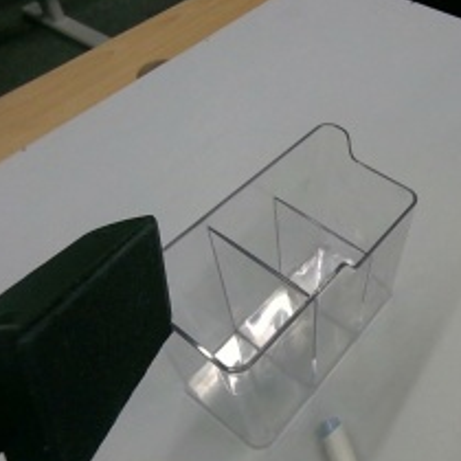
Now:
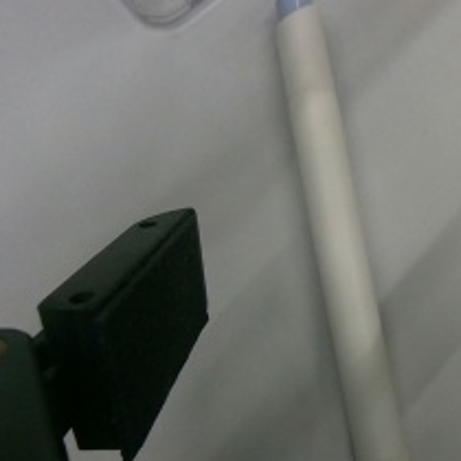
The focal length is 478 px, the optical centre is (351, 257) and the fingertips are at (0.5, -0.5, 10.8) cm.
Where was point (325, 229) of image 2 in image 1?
out of view
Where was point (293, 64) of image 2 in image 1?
out of view
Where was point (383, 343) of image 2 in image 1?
out of view
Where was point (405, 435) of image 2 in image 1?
out of view
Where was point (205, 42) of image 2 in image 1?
[285, 452]
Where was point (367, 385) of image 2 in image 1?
out of view
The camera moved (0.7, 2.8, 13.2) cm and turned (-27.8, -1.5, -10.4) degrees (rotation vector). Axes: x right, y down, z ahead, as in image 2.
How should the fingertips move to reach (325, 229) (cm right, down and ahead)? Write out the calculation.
In image 1: out of view, so can't triangulate
Depth ≈ 11.9 cm
Right of the camera = (x - centre x) · depth / focal length = (325 - 351) · 11.9 / 478 = -0.6 cm
Down from the camera = (y - centre y) · depth / focal length = (229 - 257) · 11.9 / 478 = -0.7 cm
From the fingertips = (right, down, depth) - fingertips = (-0.6, -0.7, 11.9) - (0.5, -0.5, 10.8) = (-1.1, -0.2, 1.1) cm
Between the fingers? maybe
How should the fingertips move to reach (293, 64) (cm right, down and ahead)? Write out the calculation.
In image 1: out of view, so can't triangulate
Depth ≈ 12.4 cm
Right of the camera = (x - centre x) · depth / focal length = (293 - 351) · 12.4 / 478 = -1.5 cm
Down from the camera = (y - centre y) · depth / focal length = (64 - 257) · 12.4 / 478 = -5.0 cm
From the fingertips = (right, down, depth) - fingertips = (-1.5, -5.0, 12.4) - (0.5, -0.5, 10.8) = (-2.0, -4.5, 1.6) cm
Between the fingers? no
